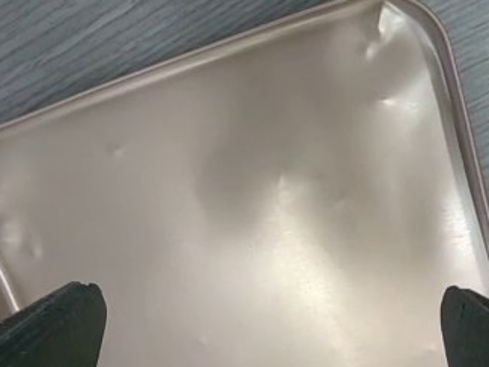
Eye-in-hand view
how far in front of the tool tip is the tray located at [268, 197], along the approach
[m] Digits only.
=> 0.056
